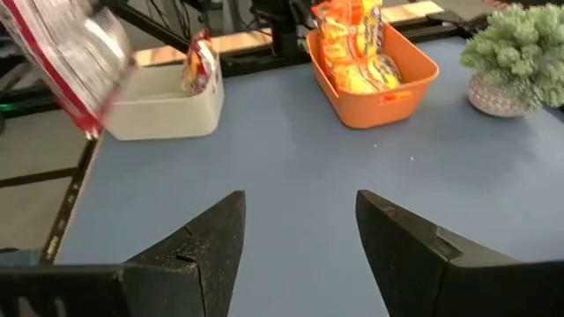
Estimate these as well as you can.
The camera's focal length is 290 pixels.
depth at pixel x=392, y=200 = 352 millimeters
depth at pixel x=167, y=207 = 376 millimeters
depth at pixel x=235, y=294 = 297 millimeters
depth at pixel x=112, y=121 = 440 millimeters
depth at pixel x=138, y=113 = 420 millimeters
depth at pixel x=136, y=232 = 356 millimeters
